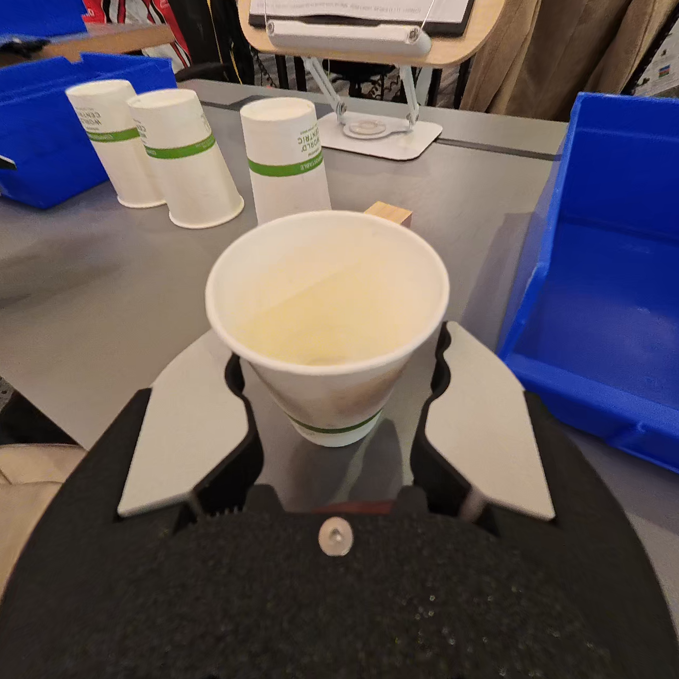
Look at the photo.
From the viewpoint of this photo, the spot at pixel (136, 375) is 21.1 cm away.
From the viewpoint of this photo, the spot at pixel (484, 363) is 9.7 cm away.
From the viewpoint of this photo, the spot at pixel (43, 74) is 45.1 cm away.
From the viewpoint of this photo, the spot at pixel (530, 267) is 14.9 cm away.
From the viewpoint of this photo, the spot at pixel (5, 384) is 66.3 cm away.
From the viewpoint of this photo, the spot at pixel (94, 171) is 39.6 cm away.
